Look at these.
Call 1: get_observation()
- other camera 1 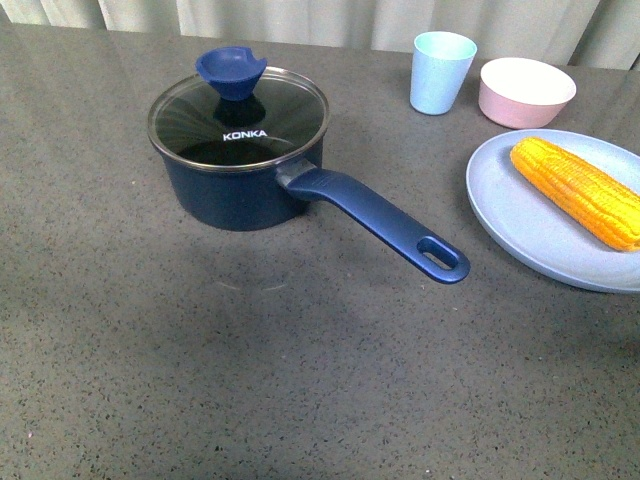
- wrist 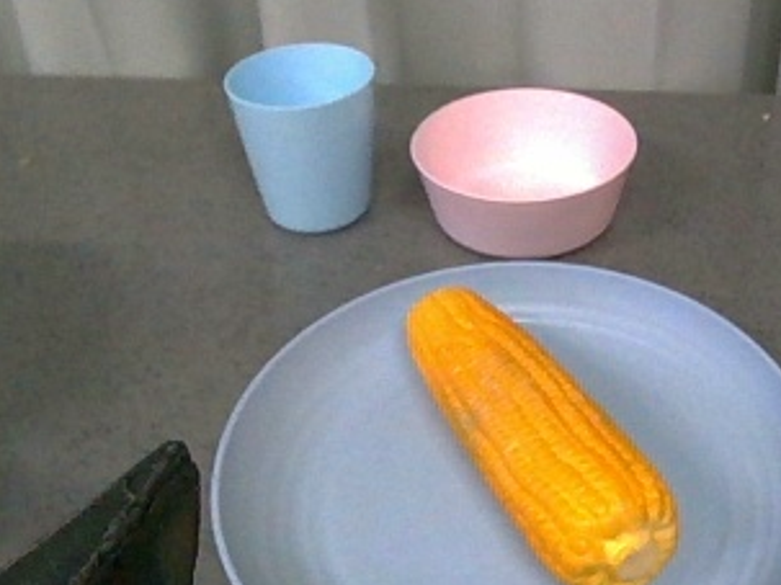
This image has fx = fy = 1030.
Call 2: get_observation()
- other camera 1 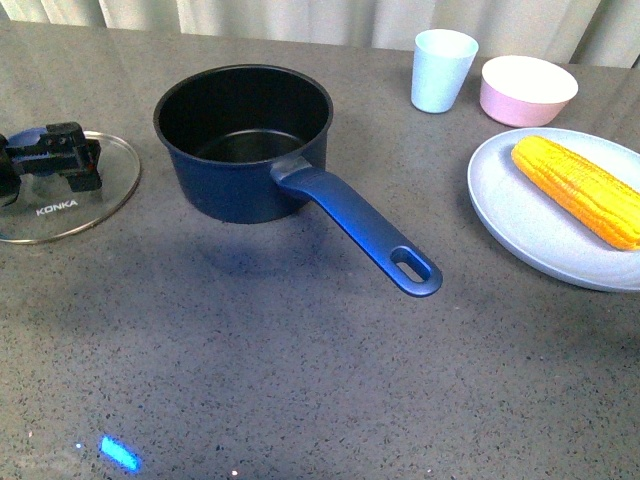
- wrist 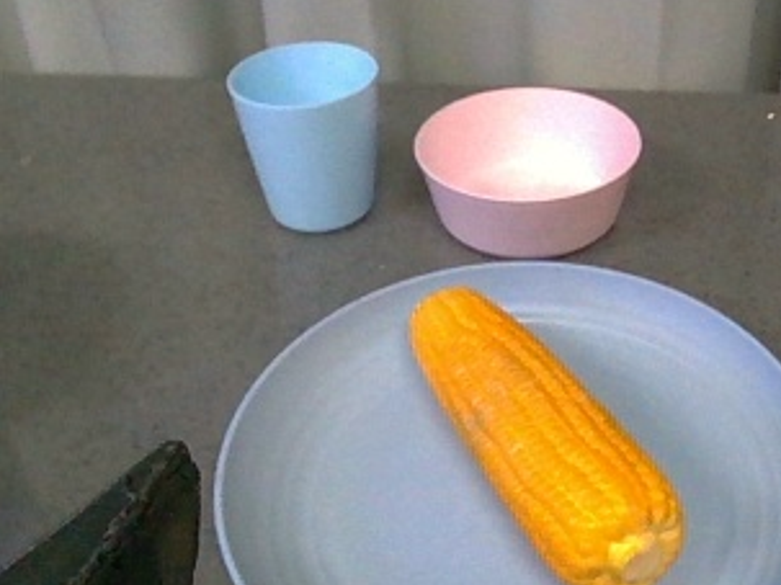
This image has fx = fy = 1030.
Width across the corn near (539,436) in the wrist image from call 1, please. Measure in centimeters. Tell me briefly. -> 4.8 cm, roughly.
